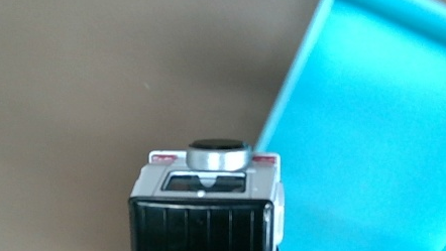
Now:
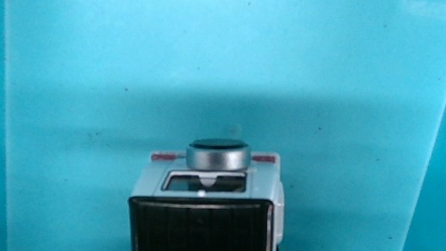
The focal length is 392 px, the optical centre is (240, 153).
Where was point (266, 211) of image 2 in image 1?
moved
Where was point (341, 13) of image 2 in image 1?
[437, 144]
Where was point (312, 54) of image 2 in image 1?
[415, 159]
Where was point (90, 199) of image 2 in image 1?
hidden
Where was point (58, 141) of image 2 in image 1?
hidden
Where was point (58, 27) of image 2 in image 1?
[297, 118]
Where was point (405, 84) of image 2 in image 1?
out of view
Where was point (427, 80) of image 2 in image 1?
out of view
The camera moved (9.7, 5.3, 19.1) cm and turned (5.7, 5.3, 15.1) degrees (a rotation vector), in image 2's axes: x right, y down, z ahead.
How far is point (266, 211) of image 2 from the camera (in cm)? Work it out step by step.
In image 1: it moved, so can't triangulate
Depth by eye ≈ 11.5 cm
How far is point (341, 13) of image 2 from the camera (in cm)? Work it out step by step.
In image 1: (437, 144)
Lens distortion: small
With the camera's turn undone = (437, 144) rotated by (-5.7, -5.3, -15.1) degrees = (390, 138)
Shift in y = 138 − 13 = 125 px
Pixels from centre = 138 − 153 = -15 px
Depth = (focal length × move down − pixels from centre × move ahead) ÷ shift = (392 × 5.3 − (-15) × 19.1) ÷ 125 = (2077.6 − (-286.5)) ÷ 125 = 2364.1 ÷ 125 = 18.9 cm
